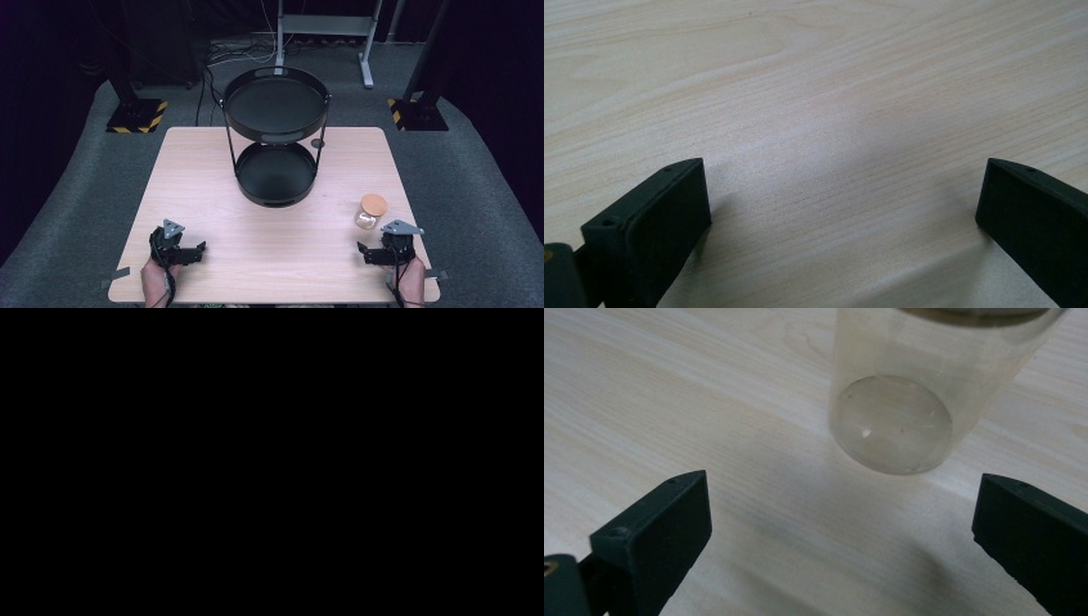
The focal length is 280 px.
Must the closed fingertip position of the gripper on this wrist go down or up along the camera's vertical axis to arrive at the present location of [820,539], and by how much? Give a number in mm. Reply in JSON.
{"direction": "down", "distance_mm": 23}

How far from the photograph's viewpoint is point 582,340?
0.168m

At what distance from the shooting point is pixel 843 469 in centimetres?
12.7

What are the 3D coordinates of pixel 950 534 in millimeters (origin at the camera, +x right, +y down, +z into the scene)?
(55, 29, 113)

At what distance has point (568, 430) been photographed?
0.444ft

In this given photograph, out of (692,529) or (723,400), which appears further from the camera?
(723,400)

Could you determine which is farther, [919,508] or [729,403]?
[729,403]

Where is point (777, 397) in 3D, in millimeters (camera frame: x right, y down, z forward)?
(-19, -35, 147)

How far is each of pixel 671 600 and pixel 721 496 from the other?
42 mm

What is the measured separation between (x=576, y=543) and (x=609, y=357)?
4.33 inches

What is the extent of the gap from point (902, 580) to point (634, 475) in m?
0.122

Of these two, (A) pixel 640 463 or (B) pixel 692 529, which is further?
(A) pixel 640 463

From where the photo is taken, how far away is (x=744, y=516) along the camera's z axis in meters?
0.116

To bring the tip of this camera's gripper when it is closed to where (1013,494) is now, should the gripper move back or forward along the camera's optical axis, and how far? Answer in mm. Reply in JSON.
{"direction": "back", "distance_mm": 40}

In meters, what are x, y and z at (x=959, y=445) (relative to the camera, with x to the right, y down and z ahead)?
(0.070, -0.008, 0.134)

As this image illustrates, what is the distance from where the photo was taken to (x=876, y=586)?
0.103 meters

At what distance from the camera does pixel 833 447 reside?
13.3 centimetres

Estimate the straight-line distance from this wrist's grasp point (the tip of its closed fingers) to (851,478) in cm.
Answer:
1.5

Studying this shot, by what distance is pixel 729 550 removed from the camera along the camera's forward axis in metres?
0.109

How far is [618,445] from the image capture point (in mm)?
131

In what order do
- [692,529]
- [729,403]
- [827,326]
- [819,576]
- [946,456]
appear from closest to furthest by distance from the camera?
1. [692,529]
2. [819,576]
3. [946,456]
4. [729,403]
5. [827,326]

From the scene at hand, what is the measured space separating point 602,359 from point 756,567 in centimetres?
15.1

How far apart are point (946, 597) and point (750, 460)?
97 millimetres

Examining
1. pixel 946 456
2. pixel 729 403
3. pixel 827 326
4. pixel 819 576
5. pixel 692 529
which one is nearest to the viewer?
pixel 692 529

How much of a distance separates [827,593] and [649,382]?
0.142 meters

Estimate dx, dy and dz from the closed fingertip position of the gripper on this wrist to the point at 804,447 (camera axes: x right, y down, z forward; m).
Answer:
(-0.014, -0.016, 0.020)

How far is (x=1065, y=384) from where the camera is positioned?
0.156 metres
